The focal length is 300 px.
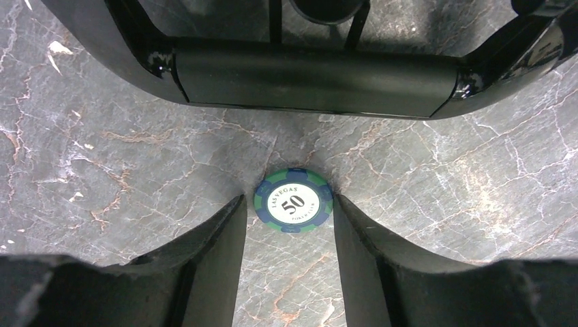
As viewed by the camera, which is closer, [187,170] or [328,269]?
[187,170]

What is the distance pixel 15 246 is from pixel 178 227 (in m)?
0.097

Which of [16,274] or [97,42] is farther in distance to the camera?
[97,42]

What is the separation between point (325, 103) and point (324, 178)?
0.050 meters

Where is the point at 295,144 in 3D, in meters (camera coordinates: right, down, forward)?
(0.001, -0.009, 0.133)

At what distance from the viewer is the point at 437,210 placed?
6.12 inches

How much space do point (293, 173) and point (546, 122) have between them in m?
0.114

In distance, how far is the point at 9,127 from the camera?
127 mm

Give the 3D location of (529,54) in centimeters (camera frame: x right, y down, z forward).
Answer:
(6.3, -2.9, 7.8)

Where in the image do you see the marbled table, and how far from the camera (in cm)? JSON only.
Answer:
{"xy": [102, 157], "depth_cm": 13.6}

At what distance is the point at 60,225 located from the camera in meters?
0.159

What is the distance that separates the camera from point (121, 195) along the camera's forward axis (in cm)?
14.8

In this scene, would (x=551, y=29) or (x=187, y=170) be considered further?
(x=187, y=170)

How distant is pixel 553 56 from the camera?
0.079 metres

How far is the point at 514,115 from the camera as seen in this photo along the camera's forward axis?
127 millimetres

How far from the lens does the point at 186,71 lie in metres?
0.091

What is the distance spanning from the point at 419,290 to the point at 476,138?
0.356 ft

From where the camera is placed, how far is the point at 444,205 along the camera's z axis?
0.503 feet
